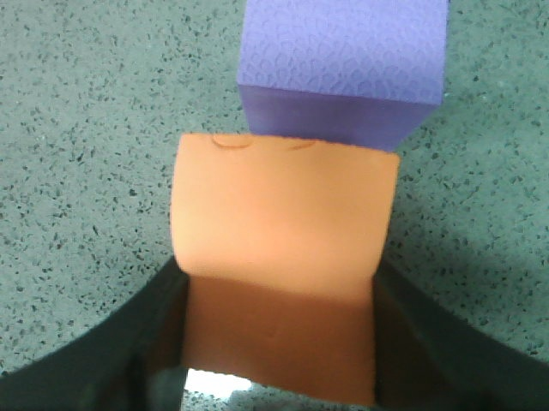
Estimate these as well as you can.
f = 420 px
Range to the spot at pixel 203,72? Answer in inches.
7.5 in
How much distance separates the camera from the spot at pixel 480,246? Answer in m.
0.173 m
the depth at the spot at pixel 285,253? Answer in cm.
10.1 cm
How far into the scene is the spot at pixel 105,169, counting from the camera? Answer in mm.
183 mm
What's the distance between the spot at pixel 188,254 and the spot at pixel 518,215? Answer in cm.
14.1 cm
